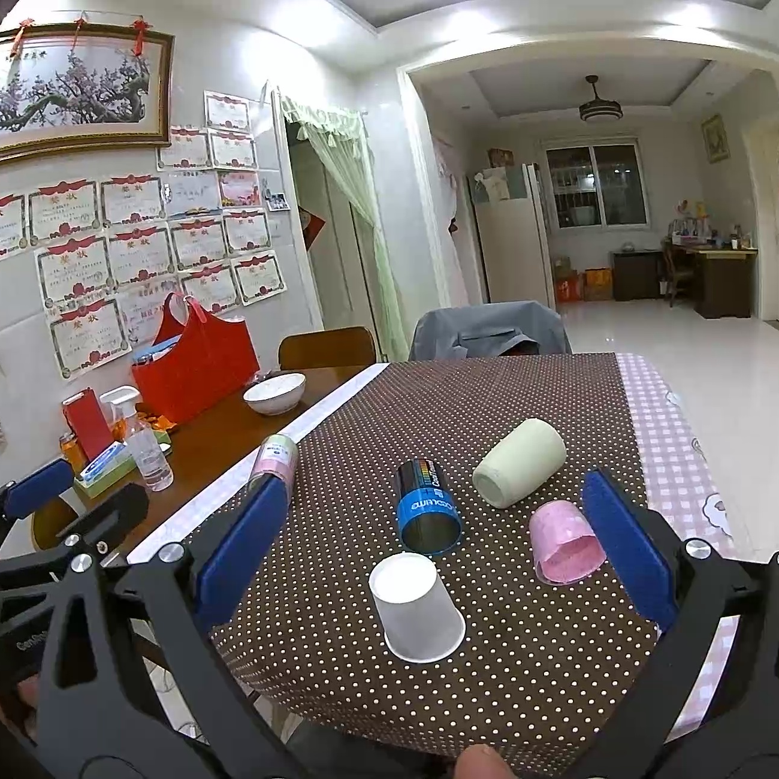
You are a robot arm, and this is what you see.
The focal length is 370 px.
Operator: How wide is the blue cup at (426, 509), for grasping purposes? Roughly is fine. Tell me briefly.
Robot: roughly 65 millimetres
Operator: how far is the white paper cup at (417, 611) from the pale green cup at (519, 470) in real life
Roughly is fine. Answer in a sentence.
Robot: I get 210 millimetres.
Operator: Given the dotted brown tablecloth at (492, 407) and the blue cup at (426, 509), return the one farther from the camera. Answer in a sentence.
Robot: The dotted brown tablecloth is more distant.
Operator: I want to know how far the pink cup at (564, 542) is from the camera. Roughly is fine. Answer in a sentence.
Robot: The pink cup at (564, 542) sits about 281 millimetres away.
